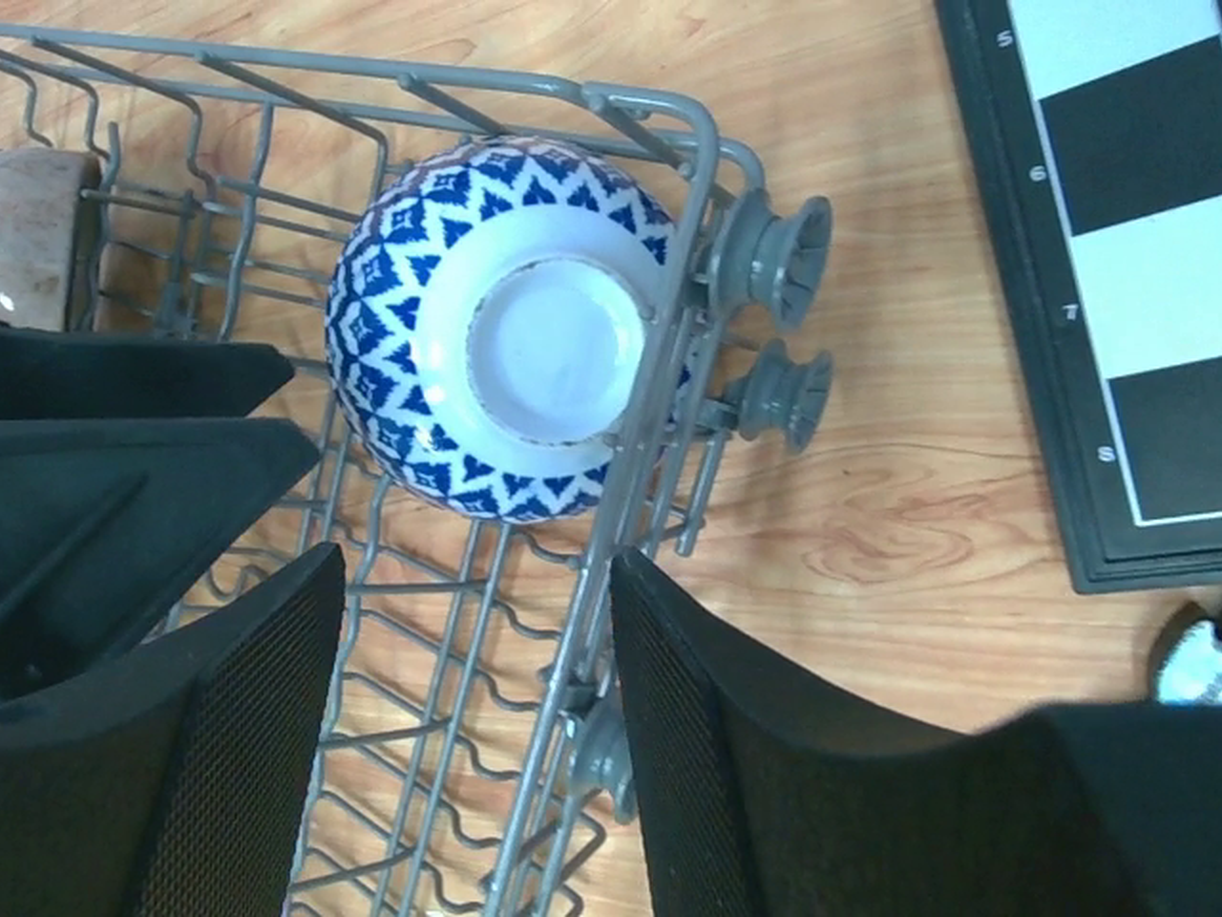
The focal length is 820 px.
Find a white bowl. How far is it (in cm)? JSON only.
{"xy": [495, 281], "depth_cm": 19.6}
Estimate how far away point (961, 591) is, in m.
0.231
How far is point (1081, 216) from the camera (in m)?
0.196
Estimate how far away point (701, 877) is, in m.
0.074
